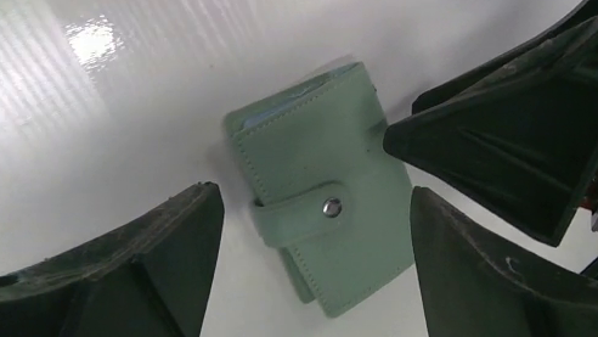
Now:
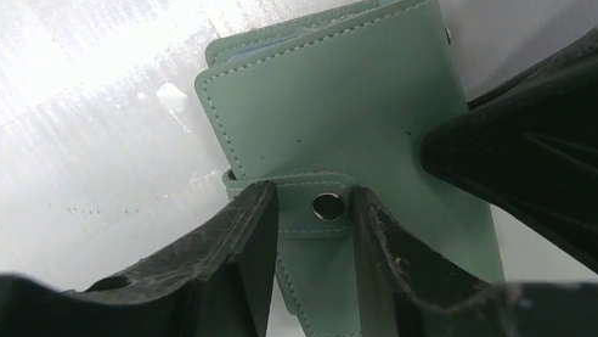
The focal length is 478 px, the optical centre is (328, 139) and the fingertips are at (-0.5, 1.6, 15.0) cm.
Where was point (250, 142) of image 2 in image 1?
[274, 177]
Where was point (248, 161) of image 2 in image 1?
[273, 190]
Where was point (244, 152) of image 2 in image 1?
[270, 185]
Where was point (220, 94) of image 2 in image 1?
[251, 146]
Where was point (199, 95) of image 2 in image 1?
[234, 151]
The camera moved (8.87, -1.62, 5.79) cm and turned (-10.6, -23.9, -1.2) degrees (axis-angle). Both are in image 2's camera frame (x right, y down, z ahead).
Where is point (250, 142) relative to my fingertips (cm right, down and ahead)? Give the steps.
Match in image 1: (274, 177)
Lens distortion: small
Without the rotation = (274, 177) rotated by (10.6, 23.9, 1.2) degrees = (479, 88)
Disparity in x = 479 - 250 = 229 px
Pixels from centre = 479 - 328 = 151 px
Depth = (focal length * move right - pixels from centre * move ahead) / disparity = (478 * 8.87 - 151 * 5.79) / 229 = (4239.86 - 874.29) / 229 = 3365.57 / 229 = 14.7 cm
Right of the camera = (x - centre x) * depth / focal length = (250 - 328) * 14.7 / 478 = -2.4 cm
Down from the camera = (y - centre y) * depth / focal length = (142 - 139) * 14.7 / 478 = 0.1 cm
From the fingertips = (right, down, depth) - fingertips = (-2.4, 0.1, 14.7) - (-0.5, 1.6, 15.0) = (-1.9, -1.5, -0.3) cm
Between the fingers? maybe
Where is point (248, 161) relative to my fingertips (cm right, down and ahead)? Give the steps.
Match in image 1: (273, 190)
Lens distortion: small
Without the rotation = (273, 190) rotated by (10.6, 23.9, 1.2) degrees = (478, 101)
Disparity in x = 478 - 248 = 230 px
Pixels from centre = 478 - 328 = 150 px
Depth = (focal length * move right - pixels from centre * move ahead) / disparity = (478 * 8.87 - 150 * 5.79) / 230 = (4239.86 - 868.5) / 230 = 3371.36 / 230 = 14.7 cm
Right of the camera = (x - centre x) * depth / focal length = (248 - 328) * 14.7 / 478 = -2.5 cm
Down from the camera = (y - centre y) * depth / focal length = (161 - 139) * 14.7 / 478 = 0.7 cm
From the fingertips = (right, down, depth) - fingertips = (-2.5, 0.7, 14.7) - (-0.5, 1.6, 15.0) = (-2.0, -0.9, -0.3) cm
Between the fingers? maybe
